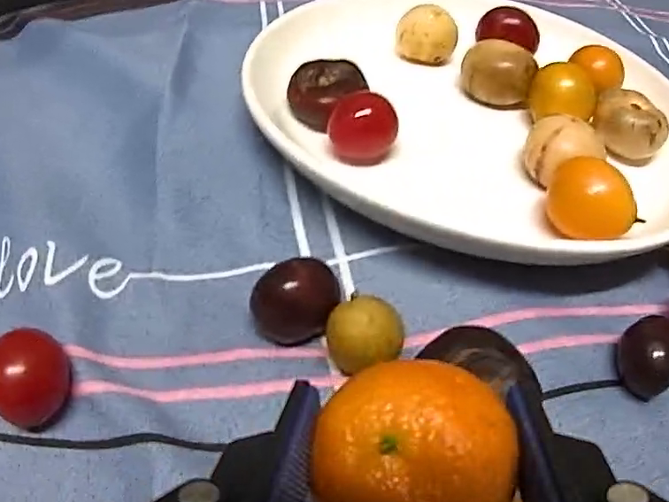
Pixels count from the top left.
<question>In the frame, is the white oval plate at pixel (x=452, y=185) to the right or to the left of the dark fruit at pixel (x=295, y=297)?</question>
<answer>right</answer>
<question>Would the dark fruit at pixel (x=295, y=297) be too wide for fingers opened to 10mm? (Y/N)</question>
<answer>Y</answer>
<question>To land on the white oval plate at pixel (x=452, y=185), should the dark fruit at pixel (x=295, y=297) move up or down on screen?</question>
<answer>up</answer>
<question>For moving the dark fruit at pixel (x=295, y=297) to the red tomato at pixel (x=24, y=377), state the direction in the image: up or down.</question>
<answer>down</answer>
